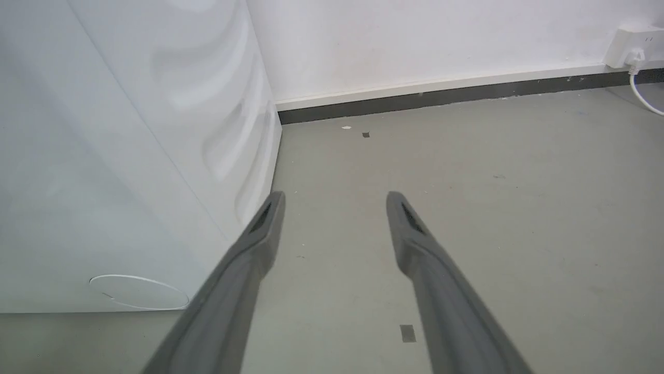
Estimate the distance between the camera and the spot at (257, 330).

~36.0 centimeters

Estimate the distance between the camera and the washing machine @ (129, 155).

~18.1 centimeters

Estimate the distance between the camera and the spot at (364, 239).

~44.2 centimeters

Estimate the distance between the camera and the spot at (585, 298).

~33.3 centimeters

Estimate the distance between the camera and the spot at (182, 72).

~25.8 centimeters

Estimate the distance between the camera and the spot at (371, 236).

~44.5 centimeters

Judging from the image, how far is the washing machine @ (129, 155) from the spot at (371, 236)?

~36.0 centimeters

